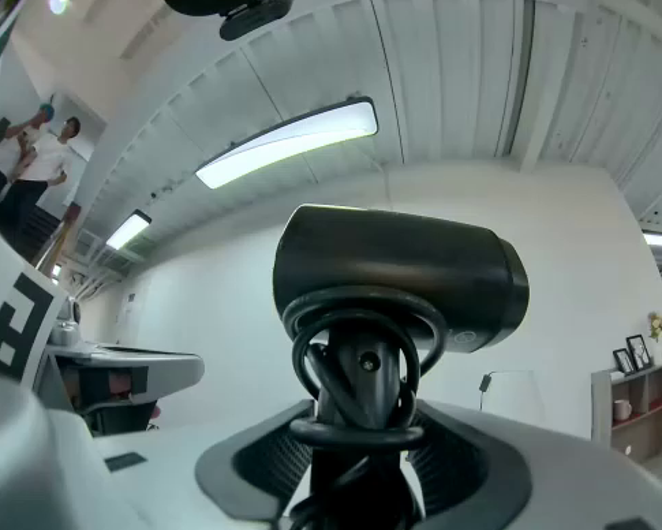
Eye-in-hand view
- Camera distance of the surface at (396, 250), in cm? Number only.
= 9.3
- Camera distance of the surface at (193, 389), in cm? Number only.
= 130.5
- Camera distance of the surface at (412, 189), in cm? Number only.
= 124.9
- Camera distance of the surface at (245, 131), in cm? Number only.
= 123.8
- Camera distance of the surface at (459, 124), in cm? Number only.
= 112.2
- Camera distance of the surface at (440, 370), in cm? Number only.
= 76.6
